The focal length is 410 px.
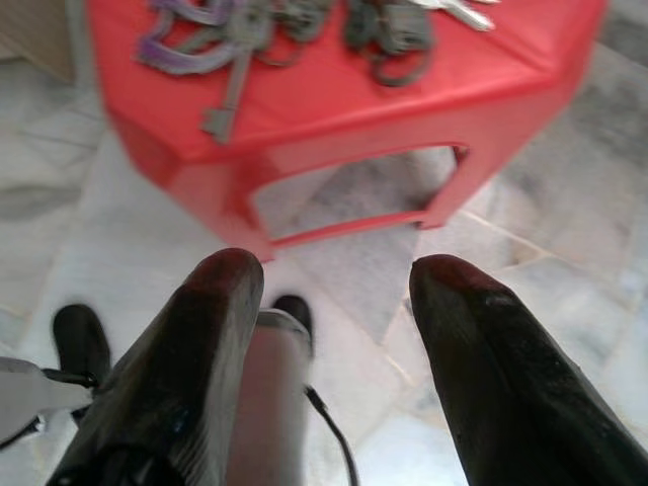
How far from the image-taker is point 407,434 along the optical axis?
615 mm

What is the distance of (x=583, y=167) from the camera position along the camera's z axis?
0.642 meters

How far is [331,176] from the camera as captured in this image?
2.106 feet

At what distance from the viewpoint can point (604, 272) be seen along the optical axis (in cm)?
63.2

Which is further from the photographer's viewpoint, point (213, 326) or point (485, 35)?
point (485, 35)

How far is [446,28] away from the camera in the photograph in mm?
205

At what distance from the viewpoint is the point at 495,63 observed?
205 millimetres

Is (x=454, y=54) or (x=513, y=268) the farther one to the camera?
(x=513, y=268)

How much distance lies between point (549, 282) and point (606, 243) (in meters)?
0.111

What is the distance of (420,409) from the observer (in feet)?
2.023

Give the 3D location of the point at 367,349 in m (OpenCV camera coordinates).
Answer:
(0.067, 0.170, 0.623)

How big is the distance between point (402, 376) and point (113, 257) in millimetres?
487

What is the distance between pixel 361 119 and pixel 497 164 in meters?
0.200

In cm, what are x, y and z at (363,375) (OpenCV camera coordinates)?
(6.3, 20.8, 62.1)

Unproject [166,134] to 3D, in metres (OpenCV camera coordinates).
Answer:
(-0.080, -0.053, 0.208)

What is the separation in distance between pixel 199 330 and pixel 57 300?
0.708 m

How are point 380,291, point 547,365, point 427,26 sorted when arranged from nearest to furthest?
point 547,365, point 427,26, point 380,291

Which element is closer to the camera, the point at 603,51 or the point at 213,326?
the point at 213,326

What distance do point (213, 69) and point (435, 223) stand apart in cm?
44.6

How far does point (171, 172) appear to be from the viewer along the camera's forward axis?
21.2cm

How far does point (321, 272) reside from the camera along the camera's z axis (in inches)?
24.85

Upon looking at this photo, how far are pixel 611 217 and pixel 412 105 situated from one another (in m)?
0.597

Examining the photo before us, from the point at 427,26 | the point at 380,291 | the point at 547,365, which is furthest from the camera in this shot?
the point at 380,291
